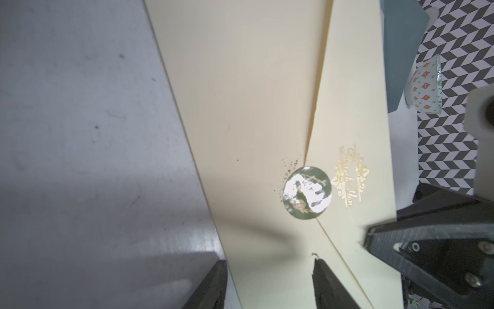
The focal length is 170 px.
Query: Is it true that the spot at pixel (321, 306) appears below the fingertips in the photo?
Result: Yes.
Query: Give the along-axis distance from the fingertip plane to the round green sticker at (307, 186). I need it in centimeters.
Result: It's 2.5 cm.
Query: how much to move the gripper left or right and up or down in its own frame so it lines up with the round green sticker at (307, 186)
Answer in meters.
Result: Shift 0.027 m to the right and 0.031 m up.
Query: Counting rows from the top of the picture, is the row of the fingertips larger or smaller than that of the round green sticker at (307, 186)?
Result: The row number is larger for the fingertips.
